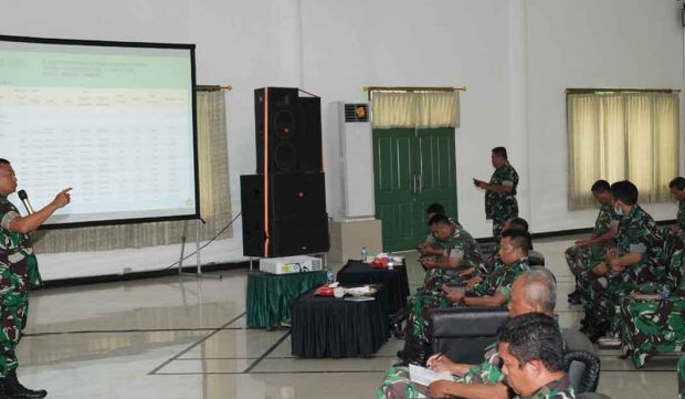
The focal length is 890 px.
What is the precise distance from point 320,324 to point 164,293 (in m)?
4.36

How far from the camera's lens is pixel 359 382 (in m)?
6.11

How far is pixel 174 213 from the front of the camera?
36.5 ft

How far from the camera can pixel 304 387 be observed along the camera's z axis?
6054 mm

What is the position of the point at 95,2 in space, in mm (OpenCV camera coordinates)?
(-3168, -2522, 11474)

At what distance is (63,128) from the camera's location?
10346mm

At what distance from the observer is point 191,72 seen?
11.0 metres

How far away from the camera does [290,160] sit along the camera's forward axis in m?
8.47

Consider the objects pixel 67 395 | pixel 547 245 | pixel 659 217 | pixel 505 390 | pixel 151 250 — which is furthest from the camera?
pixel 659 217

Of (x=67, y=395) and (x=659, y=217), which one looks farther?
(x=659, y=217)

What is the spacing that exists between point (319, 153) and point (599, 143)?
874cm

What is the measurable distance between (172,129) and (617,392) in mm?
6988

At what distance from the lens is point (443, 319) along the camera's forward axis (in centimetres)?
524

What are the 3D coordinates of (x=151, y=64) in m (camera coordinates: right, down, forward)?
(-2.30, -1.63, 10.78)

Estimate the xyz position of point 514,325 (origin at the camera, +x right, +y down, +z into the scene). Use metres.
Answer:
(0.55, 0.41, 2.88)

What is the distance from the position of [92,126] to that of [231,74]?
8.60 feet

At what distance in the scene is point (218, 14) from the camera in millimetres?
12450

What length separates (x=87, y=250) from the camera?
11555mm

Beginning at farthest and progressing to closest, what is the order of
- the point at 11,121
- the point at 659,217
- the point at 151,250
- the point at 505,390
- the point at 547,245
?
the point at 659,217, the point at 547,245, the point at 151,250, the point at 11,121, the point at 505,390

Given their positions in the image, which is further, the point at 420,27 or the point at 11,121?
the point at 420,27

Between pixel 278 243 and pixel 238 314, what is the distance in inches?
46.4

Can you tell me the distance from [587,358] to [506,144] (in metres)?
11.7

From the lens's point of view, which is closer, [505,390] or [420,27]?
[505,390]
